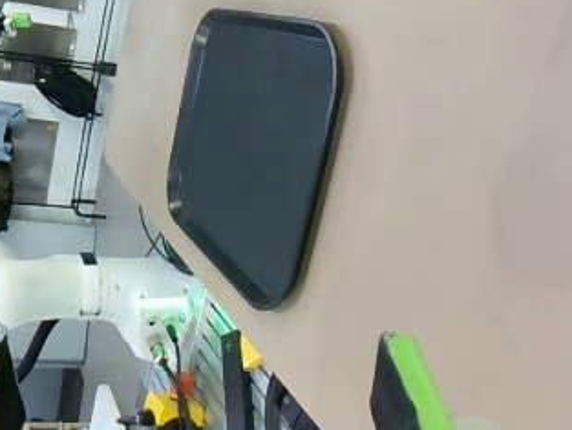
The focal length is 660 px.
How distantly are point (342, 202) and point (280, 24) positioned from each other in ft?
0.638

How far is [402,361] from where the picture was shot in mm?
130

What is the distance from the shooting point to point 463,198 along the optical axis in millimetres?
411

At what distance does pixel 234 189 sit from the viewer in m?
0.693

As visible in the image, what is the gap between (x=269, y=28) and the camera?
0.643 m

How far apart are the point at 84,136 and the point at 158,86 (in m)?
3.578

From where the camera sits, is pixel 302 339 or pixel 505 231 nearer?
pixel 505 231

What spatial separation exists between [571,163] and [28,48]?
417.3 cm

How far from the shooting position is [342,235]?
524 mm

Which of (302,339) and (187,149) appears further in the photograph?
(187,149)

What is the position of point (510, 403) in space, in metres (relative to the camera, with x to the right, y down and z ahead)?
(0.132, 0.108, 0.361)

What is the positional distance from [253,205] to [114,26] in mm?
3899

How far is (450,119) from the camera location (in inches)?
16.71

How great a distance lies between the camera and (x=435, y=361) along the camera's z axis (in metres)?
0.421

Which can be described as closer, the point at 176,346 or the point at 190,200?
the point at 190,200

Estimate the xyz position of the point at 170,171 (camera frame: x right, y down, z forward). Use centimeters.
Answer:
(-14.5, -5.5, 83.1)

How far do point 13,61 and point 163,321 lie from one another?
341.4 cm

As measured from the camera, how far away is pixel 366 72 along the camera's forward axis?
50.6cm

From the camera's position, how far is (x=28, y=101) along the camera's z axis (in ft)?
13.332

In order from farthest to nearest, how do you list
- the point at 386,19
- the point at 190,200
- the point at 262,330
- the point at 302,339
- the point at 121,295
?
the point at 121,295
the point at 190,200
the point at 262,330
the point at 302,339
the point at 386,19

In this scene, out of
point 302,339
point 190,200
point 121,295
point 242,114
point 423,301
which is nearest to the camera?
point 423,301

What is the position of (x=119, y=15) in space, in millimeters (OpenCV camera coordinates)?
(-1086, -1327, 4174)

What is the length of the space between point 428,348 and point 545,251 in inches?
4.41
